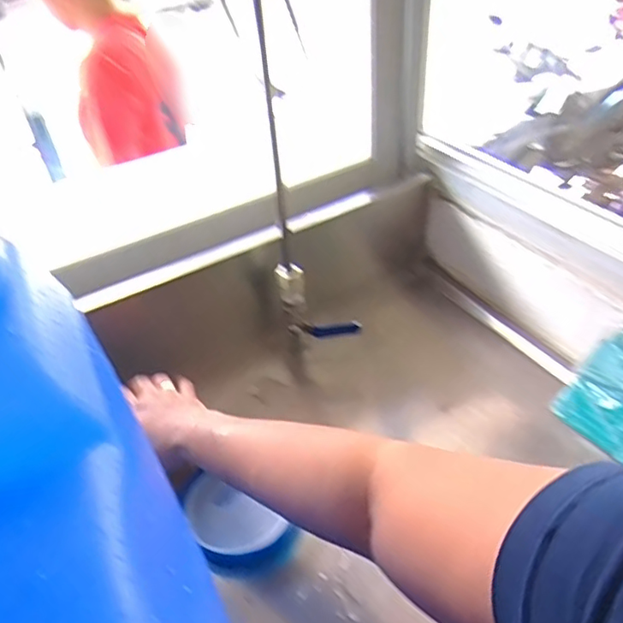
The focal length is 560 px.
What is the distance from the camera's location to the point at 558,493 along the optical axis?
0.819 ft

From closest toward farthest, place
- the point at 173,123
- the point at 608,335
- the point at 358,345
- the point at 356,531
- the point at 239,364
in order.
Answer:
the point at 356,531 < the point at 608,335 < the point at 358,345 < the point at 239,364 < the point at 173,123

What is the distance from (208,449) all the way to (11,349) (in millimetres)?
274

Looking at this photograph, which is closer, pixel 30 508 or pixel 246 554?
pixel 30 508

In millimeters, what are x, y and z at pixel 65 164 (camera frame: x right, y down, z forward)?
(-938, -560, 2154)

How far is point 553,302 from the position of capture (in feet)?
2.295

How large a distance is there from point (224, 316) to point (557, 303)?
1.513 ft

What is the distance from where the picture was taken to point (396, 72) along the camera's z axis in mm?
743

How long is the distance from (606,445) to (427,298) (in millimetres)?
331

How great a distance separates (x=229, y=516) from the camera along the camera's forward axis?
58.2 cm

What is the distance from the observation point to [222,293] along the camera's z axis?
829 mm

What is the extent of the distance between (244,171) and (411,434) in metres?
0.486

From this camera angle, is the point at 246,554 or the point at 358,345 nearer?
the point at 246,554

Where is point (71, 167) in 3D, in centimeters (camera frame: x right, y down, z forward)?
(-92.0, -55.3, 216.4)

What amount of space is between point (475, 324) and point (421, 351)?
0.283 feet

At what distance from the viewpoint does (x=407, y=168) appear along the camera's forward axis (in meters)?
0.827

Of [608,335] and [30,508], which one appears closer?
[30,508]

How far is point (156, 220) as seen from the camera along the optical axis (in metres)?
0.958

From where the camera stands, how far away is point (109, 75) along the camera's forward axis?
1174mm

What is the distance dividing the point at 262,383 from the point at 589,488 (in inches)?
20.65

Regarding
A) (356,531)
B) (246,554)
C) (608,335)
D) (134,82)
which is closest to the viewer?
(356,531)

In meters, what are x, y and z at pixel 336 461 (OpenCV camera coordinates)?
(0.017, 0.102, 0.384)

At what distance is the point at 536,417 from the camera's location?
0.662 metres
